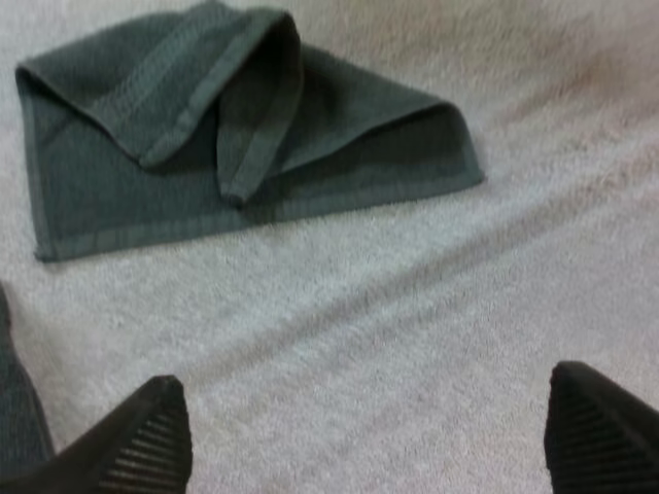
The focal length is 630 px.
Query: From where the camera stands, is the spot at pixel [141, 399] or the spot at pixel [564, 302] closer?
Result: the spot at pixel [141, 399]
Query: how far away is the spot at pixel [16, 238] from the camera in this shot
Result: 37.9 cm
Query: Along the viewing direction, how far away is the spot at pixel [460, 410]?
Result: 37.2 cm
Query: Distance of the spot at pixel [513, 246] from the lens?
Result: 42.2 cm
Query: What's the range from the camera to the spot at pixel [341, 236]?
Result: 40.8 cm
Query: What's the distance from my viewpoint to the spot at pixel [41, 305]?
Result: 36.4 cm
